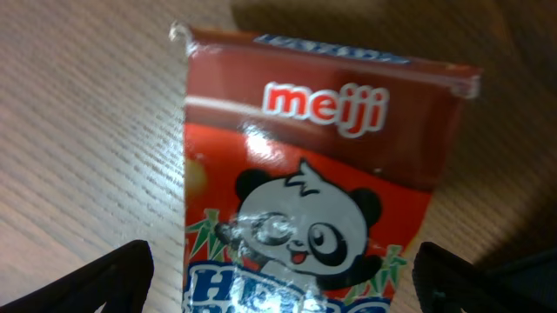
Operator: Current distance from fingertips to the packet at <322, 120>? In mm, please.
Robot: 57 mm
